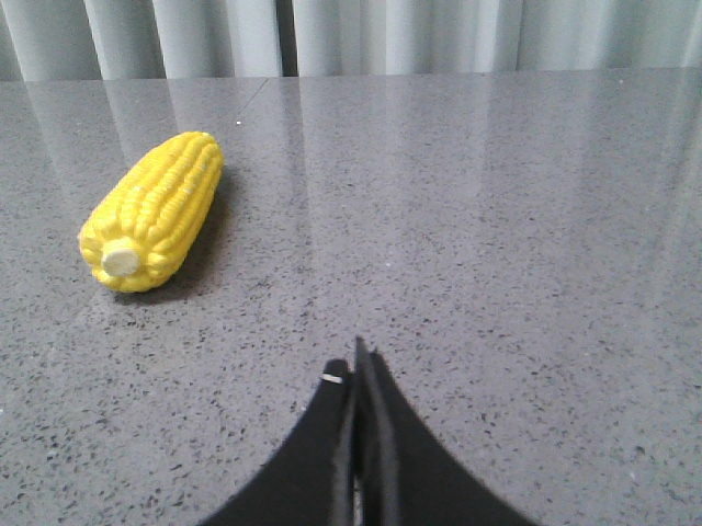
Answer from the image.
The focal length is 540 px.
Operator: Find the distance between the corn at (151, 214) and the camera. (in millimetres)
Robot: The range from the camera to the corn at (151, 214) is 257 mm.
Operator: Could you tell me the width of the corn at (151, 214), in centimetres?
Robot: For the corn at (151, 214), the width is 5.2 cm.
